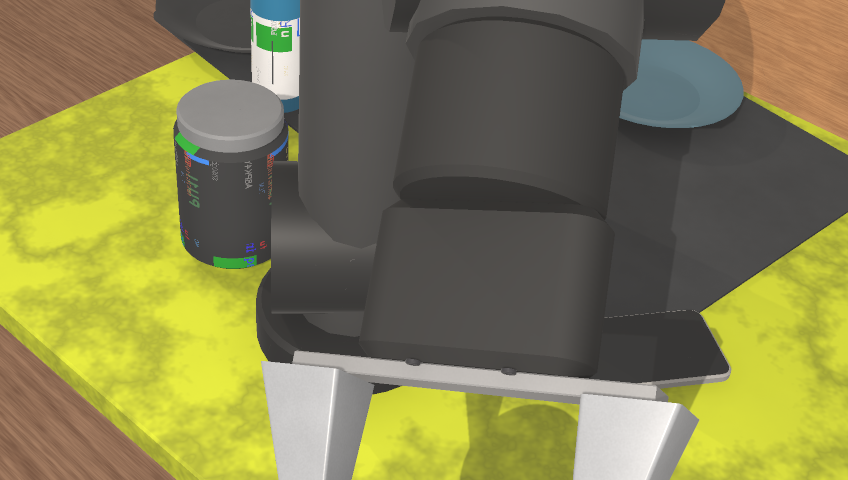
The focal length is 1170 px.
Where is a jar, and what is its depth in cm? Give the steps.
Location: (228, 170)
Edge pixels: (230, 80), (230, 268)
Apparent size = 268 − 80 = 188 px
Physical size ≈ 14.8 cm
Distance from the camera = focal length × physical size ÷ apparent size = 1170 × 14.8 ÷ 188 = 92.1 cm
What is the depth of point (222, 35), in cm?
119.9
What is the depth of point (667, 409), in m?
0.347
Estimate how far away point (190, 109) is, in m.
0.879
